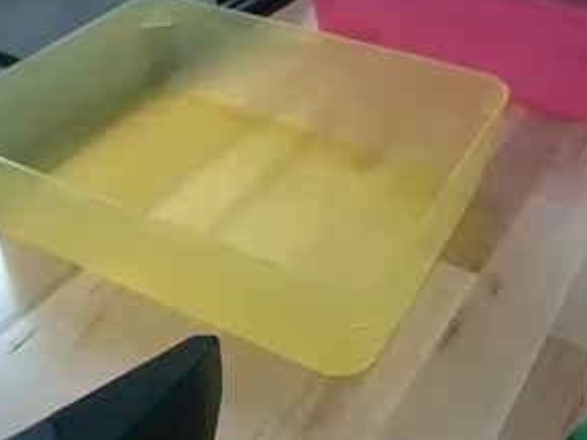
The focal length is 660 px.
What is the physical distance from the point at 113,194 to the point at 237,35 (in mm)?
129

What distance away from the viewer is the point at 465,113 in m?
0.376

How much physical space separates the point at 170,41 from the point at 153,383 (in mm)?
409

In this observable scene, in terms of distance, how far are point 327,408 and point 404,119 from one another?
0.629ft

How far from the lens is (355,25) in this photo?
52.2 cm

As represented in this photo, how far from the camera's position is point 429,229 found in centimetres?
29.7

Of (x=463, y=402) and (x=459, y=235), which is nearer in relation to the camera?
(x=463, y=402)

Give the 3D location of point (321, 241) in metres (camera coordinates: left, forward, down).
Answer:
(-0.016, 0.363, 0.012)

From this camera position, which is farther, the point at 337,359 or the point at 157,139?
the point at 157,139

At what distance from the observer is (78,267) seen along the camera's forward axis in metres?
0.359

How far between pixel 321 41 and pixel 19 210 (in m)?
0.194

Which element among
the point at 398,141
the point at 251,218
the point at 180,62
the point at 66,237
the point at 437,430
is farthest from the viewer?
the point at 180,62

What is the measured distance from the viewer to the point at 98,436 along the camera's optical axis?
0.232 feet

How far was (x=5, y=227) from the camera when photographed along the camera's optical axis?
0.376 metres

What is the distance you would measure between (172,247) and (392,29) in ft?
0.951

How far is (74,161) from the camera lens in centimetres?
42.7

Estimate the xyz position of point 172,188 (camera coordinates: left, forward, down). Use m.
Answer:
(0.071, 0.402, -0.018)

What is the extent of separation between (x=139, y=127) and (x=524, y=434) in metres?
0.311

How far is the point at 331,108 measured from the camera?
1.400 ft

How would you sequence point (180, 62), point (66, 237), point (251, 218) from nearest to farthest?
1. point (66, 237)
2. point (251, 218)
3. point (180, 62)

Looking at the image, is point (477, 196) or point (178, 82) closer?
point (477, 196)

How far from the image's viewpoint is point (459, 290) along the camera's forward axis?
33.2 centimetres

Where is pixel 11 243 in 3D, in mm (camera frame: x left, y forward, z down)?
(154, 376, 13)
